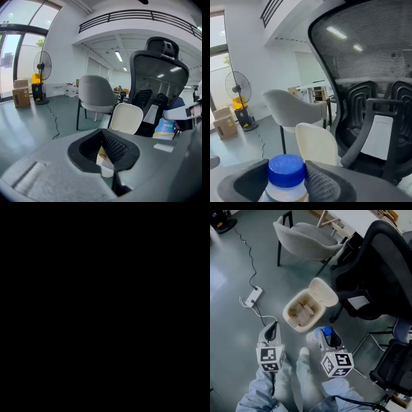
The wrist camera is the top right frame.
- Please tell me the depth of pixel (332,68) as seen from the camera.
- 0.36m
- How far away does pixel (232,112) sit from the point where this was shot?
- 2.10m
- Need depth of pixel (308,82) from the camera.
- 4.22m
